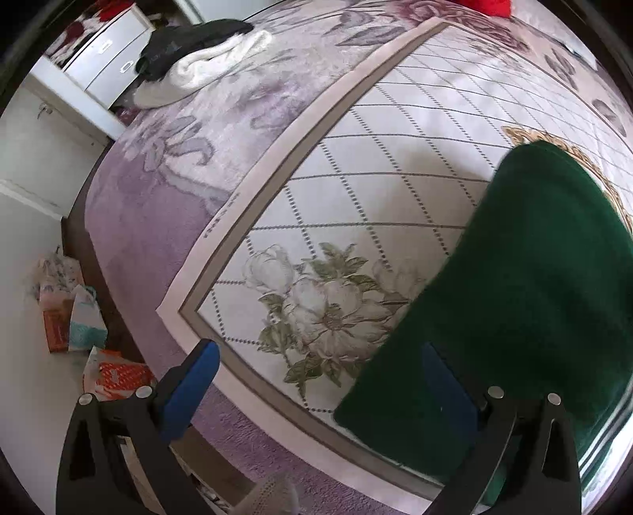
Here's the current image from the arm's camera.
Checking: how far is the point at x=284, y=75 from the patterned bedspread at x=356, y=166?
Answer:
Roughly 250 mm.
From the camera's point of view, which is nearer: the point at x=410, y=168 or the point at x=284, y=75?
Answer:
The point at x=410, y=168.
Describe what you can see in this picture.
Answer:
A two-jawed black gripper with blue pads is over a bed with a floral, lattice-patterned cover and a folded dark green cloth, with some colourful packages on the floor to the left.
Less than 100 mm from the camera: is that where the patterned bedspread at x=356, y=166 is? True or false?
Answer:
False.
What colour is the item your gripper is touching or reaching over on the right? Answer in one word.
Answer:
Green
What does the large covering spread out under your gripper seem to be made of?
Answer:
It seems to be made of soft fabric.
